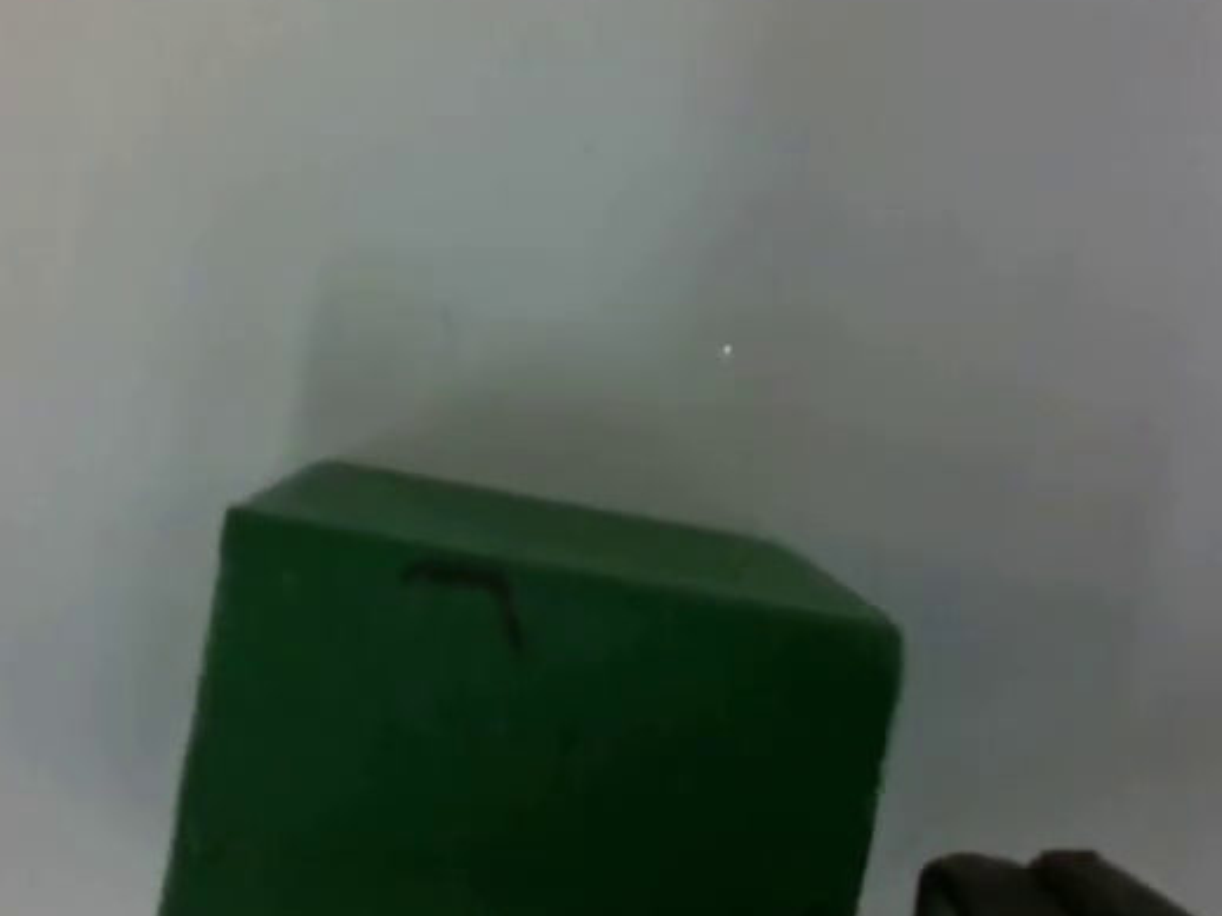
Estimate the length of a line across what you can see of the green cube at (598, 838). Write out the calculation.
Real span ≈ 4.9 cm
Edge pixels: (183, 769), (859, 882)
Span in pixels = sqrt((859 - 183)^2 + (882 - 769)^2) = 685 px
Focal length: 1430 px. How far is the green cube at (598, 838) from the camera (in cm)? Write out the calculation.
Distance = focal length * real span / span in pixels = 1430 * 4.9 / 685 = 10.2 cm
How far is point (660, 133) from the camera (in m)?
0.148
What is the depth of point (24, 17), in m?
0.150
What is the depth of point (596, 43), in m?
0.147
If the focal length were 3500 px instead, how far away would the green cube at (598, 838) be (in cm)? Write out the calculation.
Distance = focal length * real span / span in pixels = 3500 * 4.9 / 685 = 25.0 cm
